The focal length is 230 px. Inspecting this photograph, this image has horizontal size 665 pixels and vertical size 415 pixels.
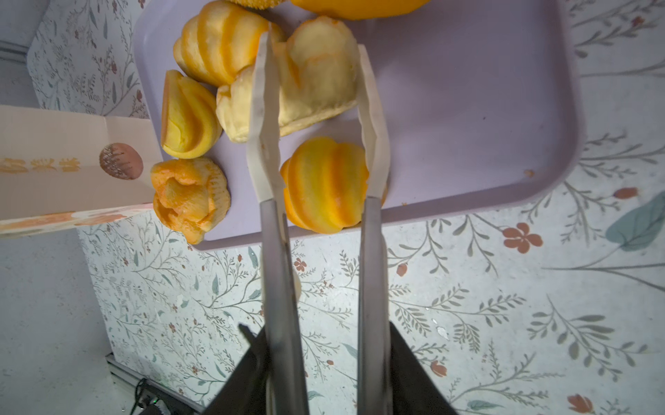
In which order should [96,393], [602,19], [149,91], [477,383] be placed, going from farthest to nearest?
[96,393] → [149,91] → [477,383] → [602,19]

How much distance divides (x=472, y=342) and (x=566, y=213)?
0.10 meters

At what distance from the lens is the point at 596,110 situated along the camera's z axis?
121 mm

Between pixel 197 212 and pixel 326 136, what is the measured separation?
0.15 metres

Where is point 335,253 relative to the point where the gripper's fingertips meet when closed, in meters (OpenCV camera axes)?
(0.006, -0.006, 0.121)

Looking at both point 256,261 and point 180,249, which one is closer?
point 256,261

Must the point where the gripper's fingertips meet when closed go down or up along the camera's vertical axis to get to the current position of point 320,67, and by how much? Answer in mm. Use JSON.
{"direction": "up", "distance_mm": 118}

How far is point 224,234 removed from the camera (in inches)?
11.18

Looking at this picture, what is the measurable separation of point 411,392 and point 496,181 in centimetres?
13.0

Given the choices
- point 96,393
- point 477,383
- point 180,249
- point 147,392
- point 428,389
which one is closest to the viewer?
point 428,389

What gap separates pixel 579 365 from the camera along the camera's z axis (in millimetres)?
143

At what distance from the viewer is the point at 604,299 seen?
0.434ft

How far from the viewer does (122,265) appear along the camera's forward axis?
18.28 inches

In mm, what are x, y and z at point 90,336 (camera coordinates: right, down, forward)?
(-632, 331, 611)

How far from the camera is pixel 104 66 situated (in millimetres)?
361

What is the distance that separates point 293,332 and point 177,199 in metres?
0.21

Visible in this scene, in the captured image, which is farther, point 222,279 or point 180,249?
point 180,249

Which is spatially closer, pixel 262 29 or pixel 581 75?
pixel 581 75

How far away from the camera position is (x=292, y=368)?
6.9cm

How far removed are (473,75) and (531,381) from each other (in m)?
0.19

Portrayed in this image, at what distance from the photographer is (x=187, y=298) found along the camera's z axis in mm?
360

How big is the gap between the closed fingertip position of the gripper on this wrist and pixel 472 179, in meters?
0.13

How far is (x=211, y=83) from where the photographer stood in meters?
0.22

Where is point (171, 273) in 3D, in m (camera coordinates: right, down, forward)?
(-0.253, 0.106, 0.372)

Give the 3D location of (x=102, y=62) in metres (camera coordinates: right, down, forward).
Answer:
(-0.357, -0.206, 0.363)

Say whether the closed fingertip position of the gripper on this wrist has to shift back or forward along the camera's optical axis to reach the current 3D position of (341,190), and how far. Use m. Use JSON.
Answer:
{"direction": "forward", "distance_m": 0.059}

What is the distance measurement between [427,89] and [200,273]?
0.35 meters
